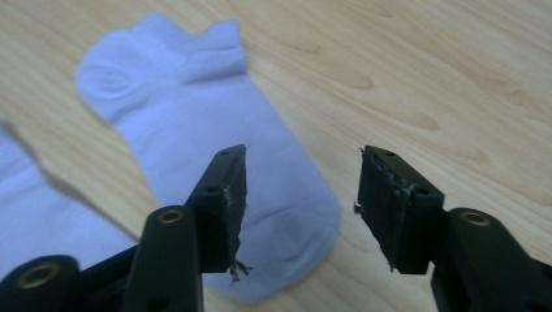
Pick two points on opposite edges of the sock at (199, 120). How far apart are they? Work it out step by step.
Physical span ~ 18.6 cm
Edges: (136, 25), (303, 278)
Apparent span = sqrt((303 - 136)**2 + (278 - 25)**2) = 303 px
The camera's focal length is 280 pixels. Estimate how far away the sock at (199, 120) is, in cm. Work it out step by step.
Depth = focal length * physical span / apparent span = 280 * 18.6 / 303 = 17.2 cm
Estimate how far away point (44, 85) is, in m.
0.163
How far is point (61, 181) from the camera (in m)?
0.147
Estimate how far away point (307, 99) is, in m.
0.179
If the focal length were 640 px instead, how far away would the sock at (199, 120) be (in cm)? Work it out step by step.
Depth = focal length * physical span / apparent span = 640 * 18.6 / 303 = 39.3 cm
